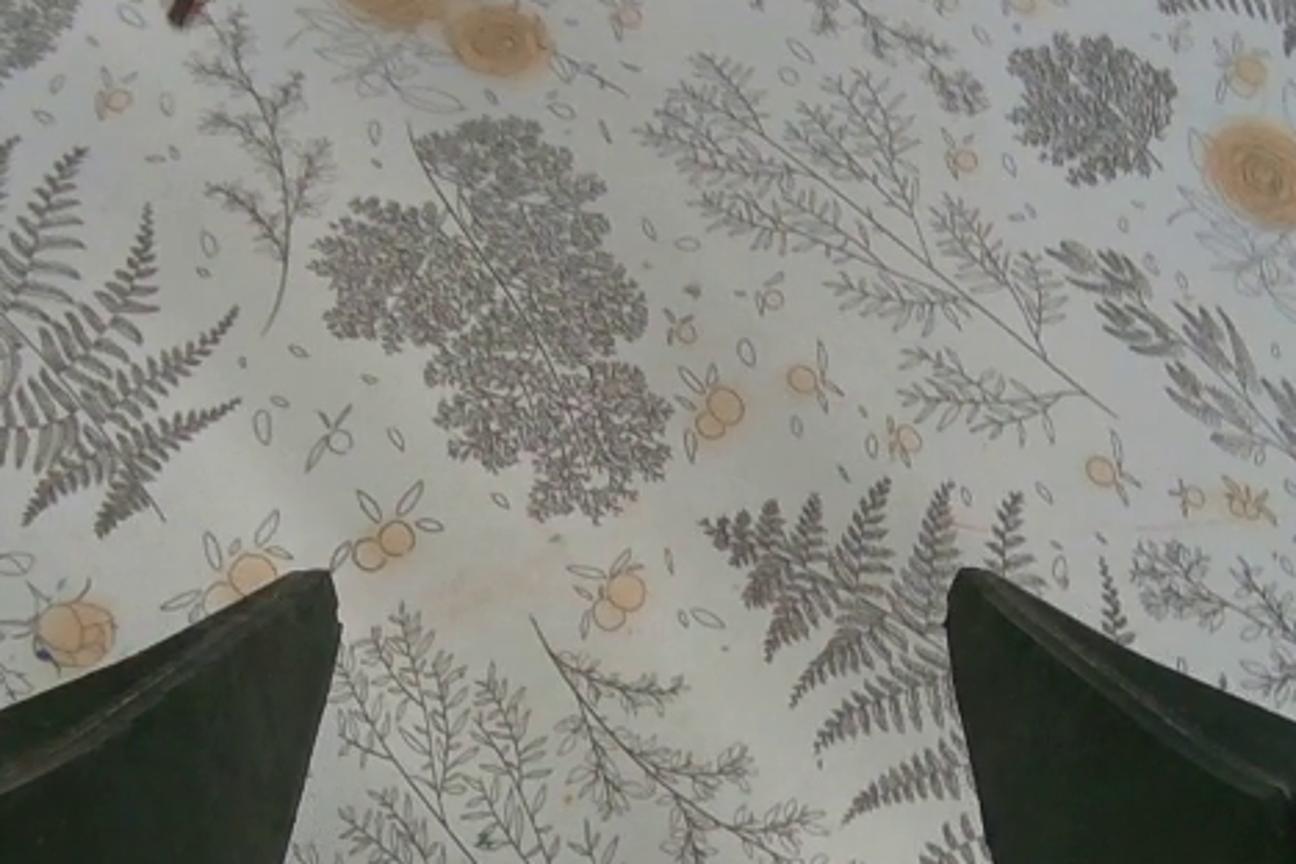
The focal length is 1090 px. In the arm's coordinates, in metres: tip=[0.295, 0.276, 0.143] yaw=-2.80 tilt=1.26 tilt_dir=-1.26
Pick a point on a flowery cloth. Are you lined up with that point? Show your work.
Flowery cloth: at (713, 211)
Going straight down, the gripper lands at: (599, 734)
Offset right in the image ≈ 0.031 m
Offset up in the image ≈ 0.153 m
Image right, in the arm's axes = (cos(yaw), sin(yaw)) = (cos(-2.80), sin(-2.80)) = (-0.942, -0.335)
Image up, in the arm's axes = (-sin(yaw), cos(yaw)) = (0.335, -0.942)
Move = offset right * image right + offset up * image up = 0.031 * (-0.942, -0.335) + 0.153 * (0.335, -0.942) = (0.022, -0.155) m
New position = tip + move = (0.295, 0.276) + (0.022, -0.155) = (0.317, 0.121) m
Distance to move = sqrt(0.022^2 + (-0.155)^2) = 0.157 m
Lined up (within 0.02 m)? 0.157 >= 0.02, so no
